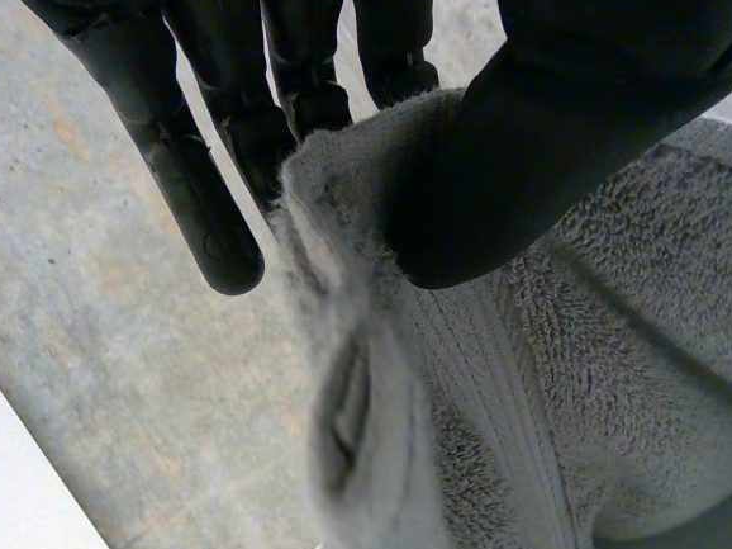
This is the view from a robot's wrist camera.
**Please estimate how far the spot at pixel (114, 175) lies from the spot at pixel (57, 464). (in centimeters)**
~35.0 centimeters.

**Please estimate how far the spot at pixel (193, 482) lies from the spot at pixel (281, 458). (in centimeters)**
~11.0 centimeters.

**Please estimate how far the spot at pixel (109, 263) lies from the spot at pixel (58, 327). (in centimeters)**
~9.6 centimeters.

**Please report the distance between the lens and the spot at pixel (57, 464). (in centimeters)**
~58.6 centimeters.

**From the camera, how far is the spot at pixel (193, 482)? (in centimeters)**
~60.3 centimeters.

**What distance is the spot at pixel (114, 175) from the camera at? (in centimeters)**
~59.9 centimeters.

